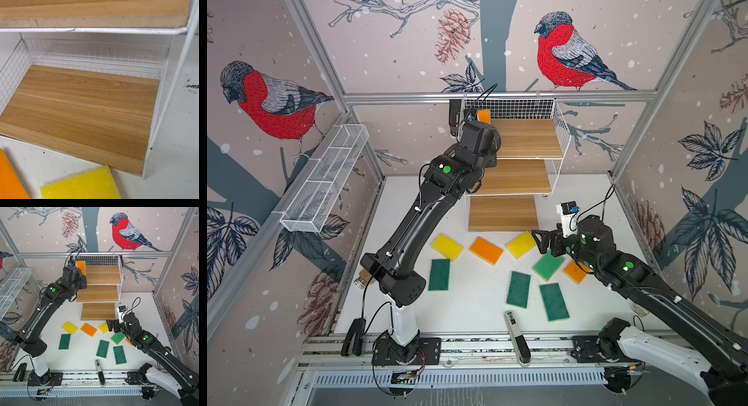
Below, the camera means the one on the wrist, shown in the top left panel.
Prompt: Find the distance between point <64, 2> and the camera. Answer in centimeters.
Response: 18.5 centimeters

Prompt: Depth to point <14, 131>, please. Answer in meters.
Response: 0.391 meters

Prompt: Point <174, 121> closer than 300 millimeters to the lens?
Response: No

